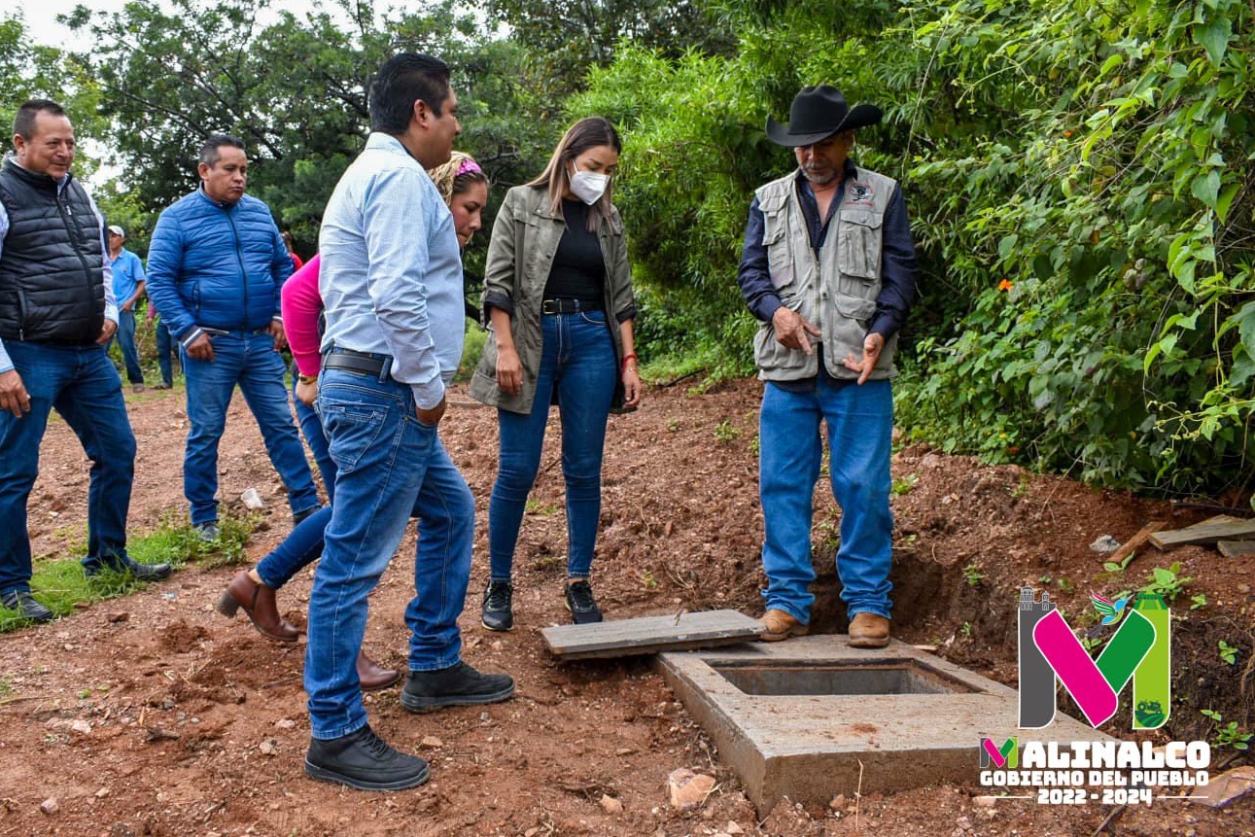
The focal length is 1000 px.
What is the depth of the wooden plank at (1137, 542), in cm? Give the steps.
Edges: (1113, 562), (1161, 521)
Physical size ≈ 22.8 cm
Size in pixels = √((1161 − 1113)² + (562 − 521)²) = 63 px
Depth = focal length × physical size ÷ size in pixels = 1000 × 22.8 ÷ 63 = 361.9 cm
